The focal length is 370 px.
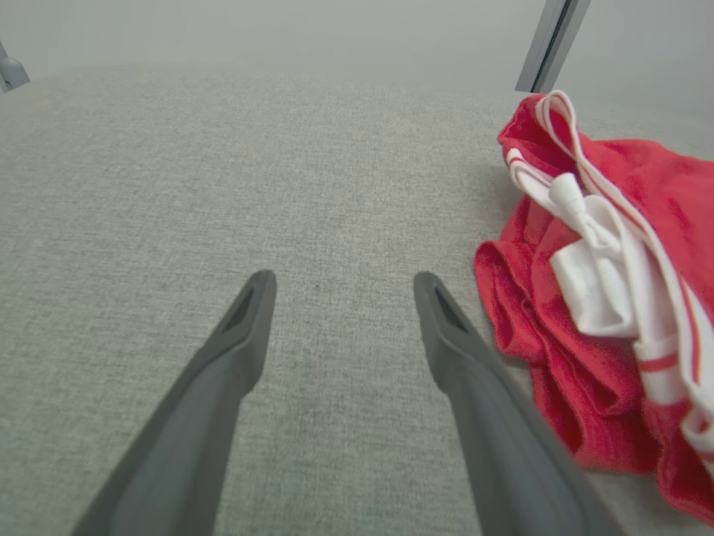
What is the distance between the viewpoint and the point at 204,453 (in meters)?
0.065

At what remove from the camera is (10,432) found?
0.115 metres

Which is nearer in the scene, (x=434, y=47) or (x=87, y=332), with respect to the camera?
(x=87, y=332)

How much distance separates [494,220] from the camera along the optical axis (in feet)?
0.629

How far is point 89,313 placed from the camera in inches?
5.64

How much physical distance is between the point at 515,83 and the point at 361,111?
19.28 inches

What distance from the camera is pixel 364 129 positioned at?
25.8cm

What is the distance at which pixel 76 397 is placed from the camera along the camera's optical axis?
4.83 inches

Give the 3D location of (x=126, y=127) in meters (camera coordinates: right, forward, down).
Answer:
(-0.160, 0.246, -0.098)

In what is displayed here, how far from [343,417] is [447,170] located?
15.9 cm

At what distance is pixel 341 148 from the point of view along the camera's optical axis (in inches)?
9.28

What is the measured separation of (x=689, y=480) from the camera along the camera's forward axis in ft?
0.312

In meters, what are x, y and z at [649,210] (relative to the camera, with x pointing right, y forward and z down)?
(0.118, 0.142, -0.023)

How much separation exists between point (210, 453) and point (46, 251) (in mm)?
156

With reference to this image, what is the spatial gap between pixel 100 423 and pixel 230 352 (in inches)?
3.06

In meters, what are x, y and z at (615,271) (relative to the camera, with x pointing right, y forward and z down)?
(0.086, 0.119, 0.001)

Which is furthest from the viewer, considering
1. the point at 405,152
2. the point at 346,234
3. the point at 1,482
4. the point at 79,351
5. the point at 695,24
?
the point at 695,24

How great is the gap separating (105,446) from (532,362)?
14.7 centimetres

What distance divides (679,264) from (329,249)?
13.4 cm

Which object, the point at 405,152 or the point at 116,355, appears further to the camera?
the point at 405,152

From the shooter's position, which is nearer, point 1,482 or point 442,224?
point 1,482

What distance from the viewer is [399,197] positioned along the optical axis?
201 mm

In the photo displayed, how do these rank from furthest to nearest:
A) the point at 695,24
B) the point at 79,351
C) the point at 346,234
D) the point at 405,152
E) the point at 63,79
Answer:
the point at 695,24 > the point at 63,79 > the point at 405,152 > the point at 346,234 > the point at 79,351
